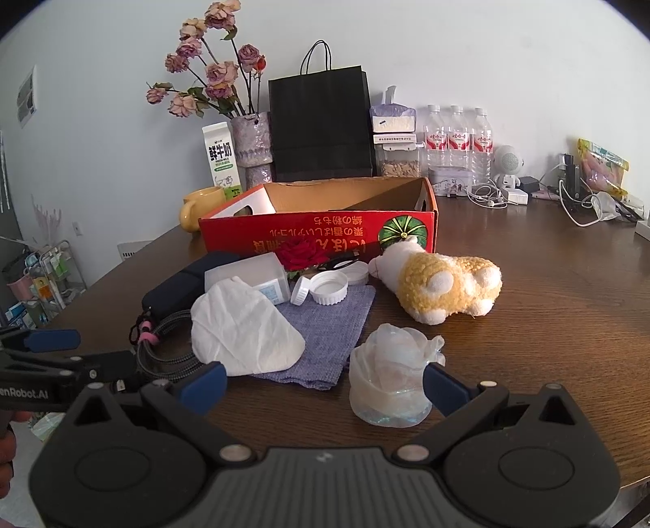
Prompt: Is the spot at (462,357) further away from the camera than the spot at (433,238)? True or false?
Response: false

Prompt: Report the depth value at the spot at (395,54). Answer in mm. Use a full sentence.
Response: The camera sees the spot at (395,54) at a depth of 597 mm.

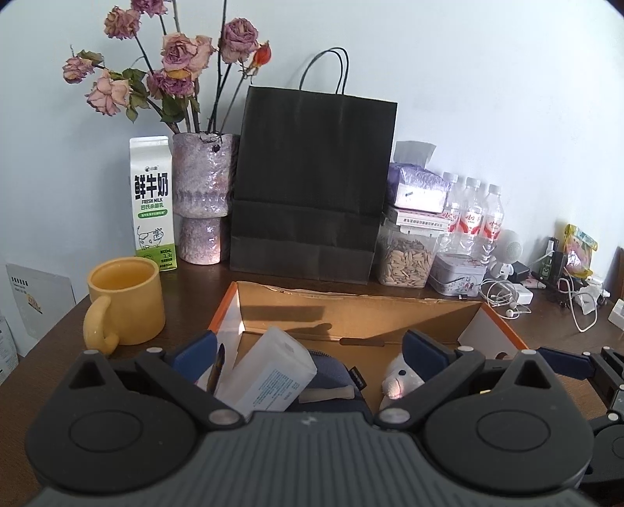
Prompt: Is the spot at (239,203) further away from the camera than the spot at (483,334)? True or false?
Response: true

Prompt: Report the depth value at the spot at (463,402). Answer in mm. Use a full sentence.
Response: The camera sees the spot at (463,402) at a depth of 58 mm.

